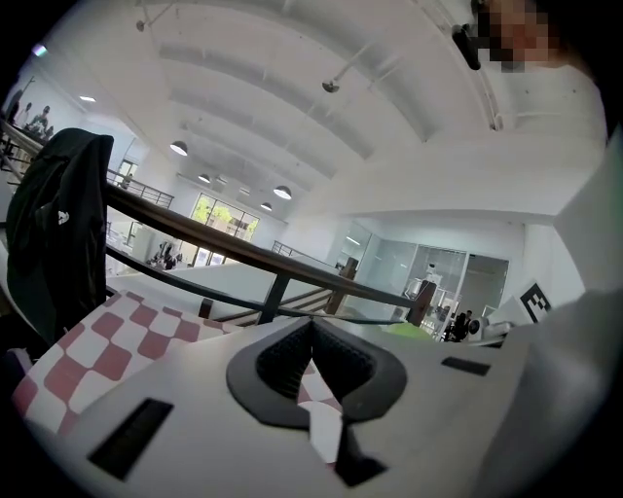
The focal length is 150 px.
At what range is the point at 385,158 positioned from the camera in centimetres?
244.2

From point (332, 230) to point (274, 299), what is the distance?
3.195 meters

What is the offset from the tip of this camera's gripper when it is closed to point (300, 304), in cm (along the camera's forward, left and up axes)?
(203.5, 17.1, -83.1)

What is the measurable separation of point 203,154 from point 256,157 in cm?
249.5

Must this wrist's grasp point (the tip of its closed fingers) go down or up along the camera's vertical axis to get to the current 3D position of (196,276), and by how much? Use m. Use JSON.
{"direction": "down", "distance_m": 0.316}

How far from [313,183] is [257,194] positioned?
2.495m

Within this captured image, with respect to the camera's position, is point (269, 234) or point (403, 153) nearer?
point (403, 153)

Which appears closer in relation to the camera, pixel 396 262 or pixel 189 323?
pixel 189 323

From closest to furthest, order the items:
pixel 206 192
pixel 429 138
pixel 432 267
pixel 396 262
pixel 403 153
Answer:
1. pixel 432 267
2. pixel 429 138
3. pixel 403 153
4. pixel 396 262
5. pixel 206 192

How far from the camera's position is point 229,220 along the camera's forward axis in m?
5.493

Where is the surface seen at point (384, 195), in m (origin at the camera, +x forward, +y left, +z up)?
(2.239, -1.220, 0.857)

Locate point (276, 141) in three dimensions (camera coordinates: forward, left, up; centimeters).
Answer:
(332.2, 89.4, 277.9)

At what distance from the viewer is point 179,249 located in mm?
4584

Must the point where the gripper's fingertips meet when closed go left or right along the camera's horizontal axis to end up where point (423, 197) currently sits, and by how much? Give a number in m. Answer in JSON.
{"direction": "right", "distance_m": 1.477}

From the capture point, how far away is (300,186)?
4987 millimetres

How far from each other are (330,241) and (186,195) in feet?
19.444

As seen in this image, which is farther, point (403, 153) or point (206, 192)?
point (206, 192)

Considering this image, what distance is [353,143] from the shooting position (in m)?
2.736

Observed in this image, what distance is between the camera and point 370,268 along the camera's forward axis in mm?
4192

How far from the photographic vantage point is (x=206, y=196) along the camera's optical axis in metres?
5.042

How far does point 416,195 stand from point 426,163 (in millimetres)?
574

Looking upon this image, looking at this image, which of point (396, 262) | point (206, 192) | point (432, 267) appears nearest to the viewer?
point (432, 267)

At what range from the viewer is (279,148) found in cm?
347.7

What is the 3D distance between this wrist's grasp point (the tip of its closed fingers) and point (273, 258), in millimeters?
436

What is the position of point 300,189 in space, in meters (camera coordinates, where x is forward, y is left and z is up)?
(5.288, 0.403, 2.179)

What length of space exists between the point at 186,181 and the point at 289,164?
4.438 m

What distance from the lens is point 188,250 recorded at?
15.597 ft
